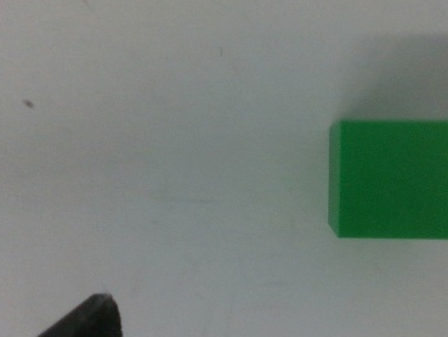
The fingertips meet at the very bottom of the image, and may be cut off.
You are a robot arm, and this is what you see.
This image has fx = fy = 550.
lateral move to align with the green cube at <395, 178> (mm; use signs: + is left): -48
